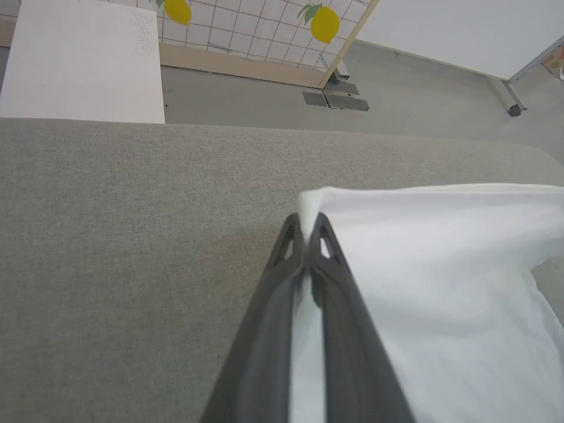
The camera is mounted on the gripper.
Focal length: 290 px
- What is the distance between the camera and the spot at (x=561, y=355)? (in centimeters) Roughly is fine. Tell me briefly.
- 29 cm from the camera.
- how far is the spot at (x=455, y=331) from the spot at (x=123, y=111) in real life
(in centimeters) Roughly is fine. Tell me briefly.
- Somewhere around 54 cm.
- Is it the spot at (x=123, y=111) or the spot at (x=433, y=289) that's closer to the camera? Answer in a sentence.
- I'd say the spot at (x=433, y=289).
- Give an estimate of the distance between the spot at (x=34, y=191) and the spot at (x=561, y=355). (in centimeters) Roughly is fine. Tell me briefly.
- Best guess: 51 cm.
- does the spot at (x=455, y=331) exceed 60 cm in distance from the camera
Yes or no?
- No.
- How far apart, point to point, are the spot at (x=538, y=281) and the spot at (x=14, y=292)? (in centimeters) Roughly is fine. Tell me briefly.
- About 51 cm, straight-line.
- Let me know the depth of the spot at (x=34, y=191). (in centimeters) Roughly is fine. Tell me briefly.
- 19 cm from the camera.
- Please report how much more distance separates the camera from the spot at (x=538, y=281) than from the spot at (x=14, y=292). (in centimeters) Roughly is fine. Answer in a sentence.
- It's 18 cm deeper.
